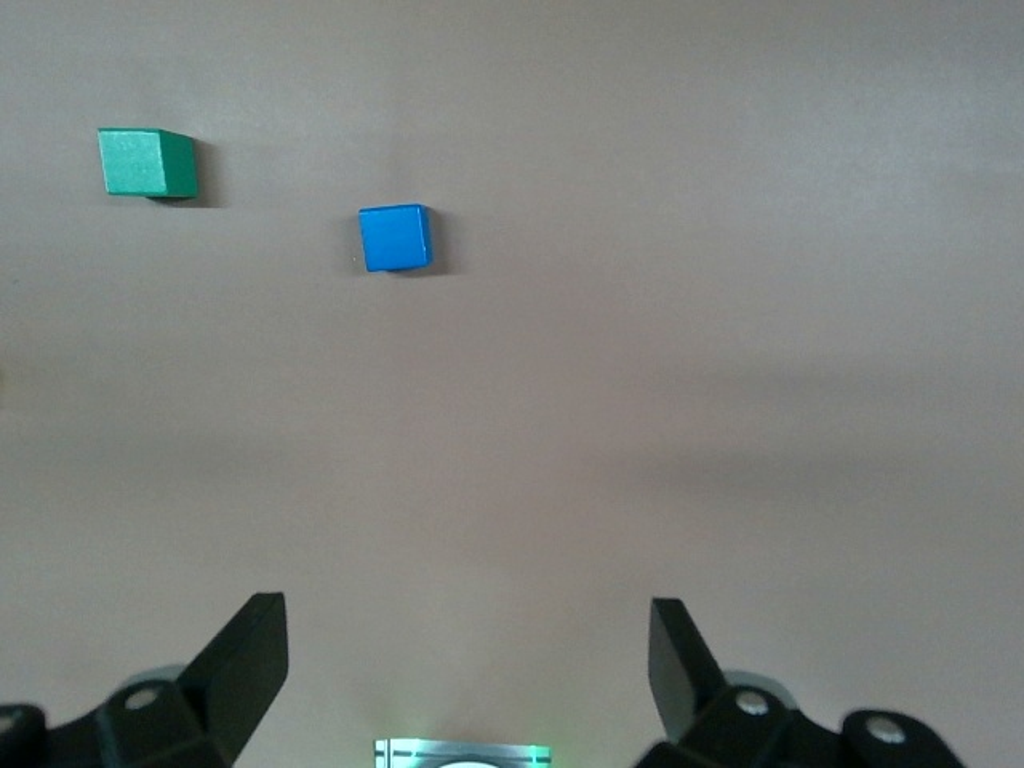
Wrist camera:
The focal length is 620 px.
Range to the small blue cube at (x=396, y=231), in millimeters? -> 494
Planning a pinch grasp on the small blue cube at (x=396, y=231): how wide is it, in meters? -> 0.052
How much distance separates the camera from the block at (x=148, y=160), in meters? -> 0.478
